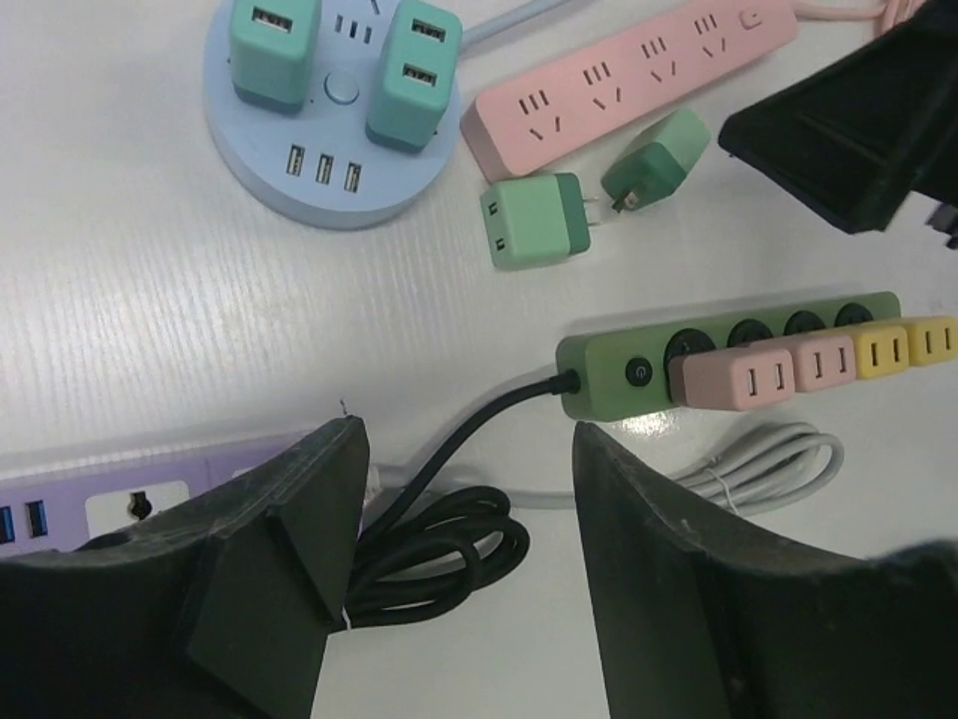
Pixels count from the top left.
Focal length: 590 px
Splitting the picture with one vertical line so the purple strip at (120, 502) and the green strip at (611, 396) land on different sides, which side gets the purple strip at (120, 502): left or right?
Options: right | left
left

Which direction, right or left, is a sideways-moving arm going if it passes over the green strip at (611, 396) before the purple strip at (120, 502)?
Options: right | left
left

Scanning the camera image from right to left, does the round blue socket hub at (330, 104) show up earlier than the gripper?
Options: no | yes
no

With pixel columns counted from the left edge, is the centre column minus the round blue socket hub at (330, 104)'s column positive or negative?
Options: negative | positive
positive

